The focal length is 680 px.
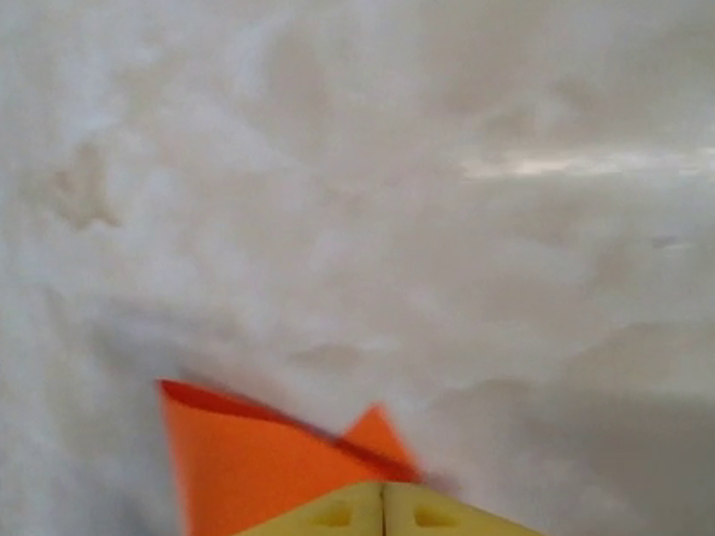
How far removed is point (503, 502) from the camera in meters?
0.11

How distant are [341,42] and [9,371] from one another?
254mm

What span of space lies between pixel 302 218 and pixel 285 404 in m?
0.04

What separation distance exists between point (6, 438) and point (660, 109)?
0.34 meters

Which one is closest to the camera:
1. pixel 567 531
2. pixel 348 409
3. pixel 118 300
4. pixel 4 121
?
pixel 567 531

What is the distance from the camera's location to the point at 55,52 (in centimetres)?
20.7

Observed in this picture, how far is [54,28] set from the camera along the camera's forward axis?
205 mm

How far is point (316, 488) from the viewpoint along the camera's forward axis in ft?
0.47

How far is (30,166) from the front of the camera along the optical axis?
240mm

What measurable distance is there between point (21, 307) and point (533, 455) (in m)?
0.24

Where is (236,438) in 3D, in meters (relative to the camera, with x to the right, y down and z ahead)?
(-0.028, 0.039, 0.157)

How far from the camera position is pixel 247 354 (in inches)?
6.19

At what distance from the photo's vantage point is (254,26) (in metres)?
0.14

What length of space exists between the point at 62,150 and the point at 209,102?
9.0cm

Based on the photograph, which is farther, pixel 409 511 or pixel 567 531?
pixel 567 531

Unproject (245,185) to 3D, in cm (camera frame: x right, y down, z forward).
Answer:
(-2.4, -1.8, 14.6)

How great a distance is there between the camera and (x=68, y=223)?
22.4 cm

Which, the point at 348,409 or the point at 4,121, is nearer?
the point at 348,409

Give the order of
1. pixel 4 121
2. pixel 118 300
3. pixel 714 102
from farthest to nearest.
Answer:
pixel 4 121 → pixel 118 300 → pixel 714 102

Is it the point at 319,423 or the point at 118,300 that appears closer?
the point at 319,423

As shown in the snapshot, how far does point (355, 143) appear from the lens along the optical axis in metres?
0.12

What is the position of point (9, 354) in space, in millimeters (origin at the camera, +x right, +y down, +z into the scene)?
(-152, 38, 299)

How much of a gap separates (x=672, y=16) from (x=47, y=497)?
30.3 cm
